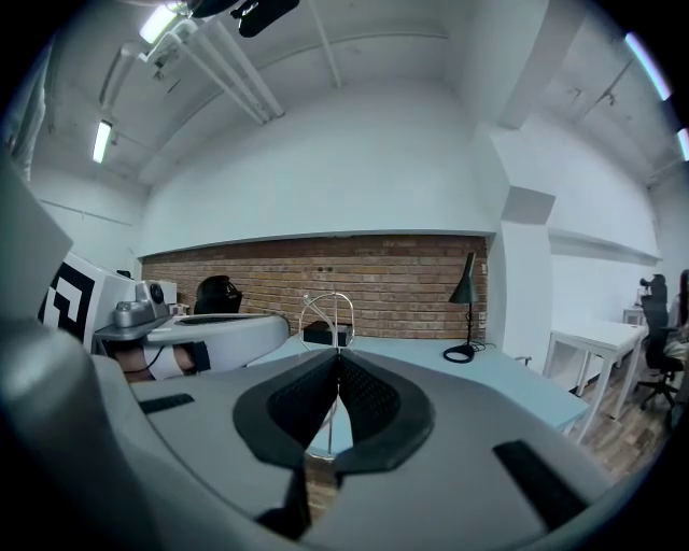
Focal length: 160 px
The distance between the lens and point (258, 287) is 1238 millimetres.
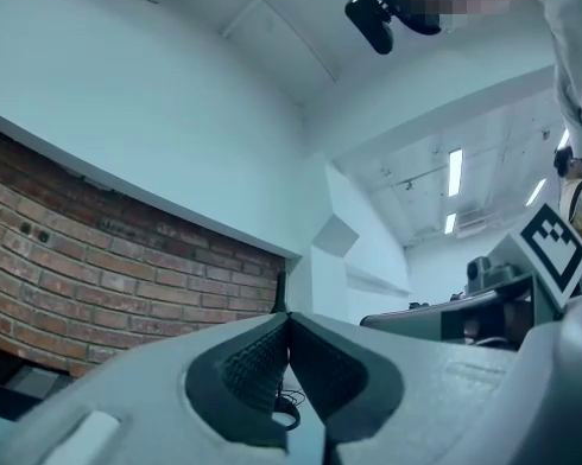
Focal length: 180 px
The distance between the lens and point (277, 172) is 1043 millimetres.
